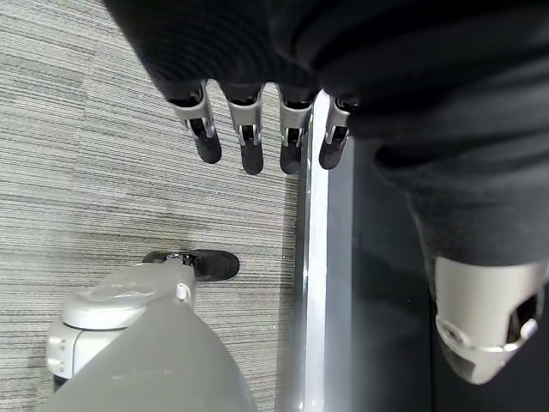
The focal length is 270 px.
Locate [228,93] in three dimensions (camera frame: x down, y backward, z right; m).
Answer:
(-0.058, -0.122, -0.024)

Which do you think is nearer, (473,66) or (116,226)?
(473,66)

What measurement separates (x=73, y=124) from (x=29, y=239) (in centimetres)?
21.8

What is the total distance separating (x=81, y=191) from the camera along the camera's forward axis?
0.490 m

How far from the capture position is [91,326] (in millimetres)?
200

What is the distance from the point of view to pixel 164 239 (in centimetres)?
53.4

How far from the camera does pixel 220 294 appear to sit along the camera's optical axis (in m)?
0.568

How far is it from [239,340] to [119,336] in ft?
1.503

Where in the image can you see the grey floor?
(104, 172)

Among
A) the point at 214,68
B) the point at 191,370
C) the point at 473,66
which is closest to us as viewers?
the point at 473,66

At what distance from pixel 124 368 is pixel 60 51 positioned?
62.8cm

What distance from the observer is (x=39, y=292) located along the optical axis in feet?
1.504

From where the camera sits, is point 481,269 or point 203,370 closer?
point 481,269

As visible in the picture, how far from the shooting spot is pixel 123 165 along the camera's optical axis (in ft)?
1.696

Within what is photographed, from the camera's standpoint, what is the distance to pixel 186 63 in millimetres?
72

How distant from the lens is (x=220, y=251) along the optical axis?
0.571 meters

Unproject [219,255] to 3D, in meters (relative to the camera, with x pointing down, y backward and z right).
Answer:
(0.070, -0.557, -0.128)

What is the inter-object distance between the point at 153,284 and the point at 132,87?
458 millimetres
